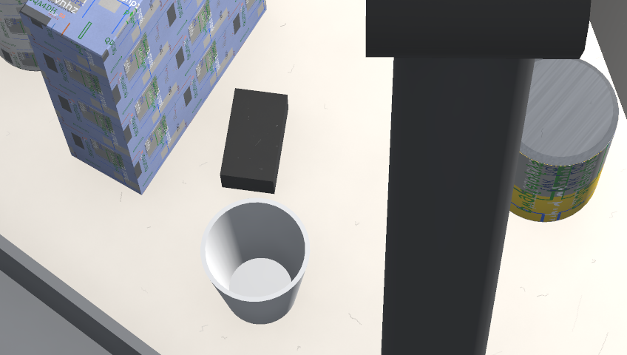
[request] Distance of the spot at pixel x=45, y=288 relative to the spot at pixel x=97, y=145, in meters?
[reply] about 0.10 m
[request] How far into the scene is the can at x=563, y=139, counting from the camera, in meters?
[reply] about 1.16 m
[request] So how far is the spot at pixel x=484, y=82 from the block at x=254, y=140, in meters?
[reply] about 0.58 m
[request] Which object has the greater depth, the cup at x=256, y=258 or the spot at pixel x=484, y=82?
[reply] the cup at x=256, y=258
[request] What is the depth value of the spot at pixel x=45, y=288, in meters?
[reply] about 1.19 m
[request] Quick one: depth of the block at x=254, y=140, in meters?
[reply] about 1.26 m
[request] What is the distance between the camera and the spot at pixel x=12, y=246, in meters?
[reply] about 1.18 m
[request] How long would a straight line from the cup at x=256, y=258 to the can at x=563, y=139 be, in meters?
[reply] about 0.22 m
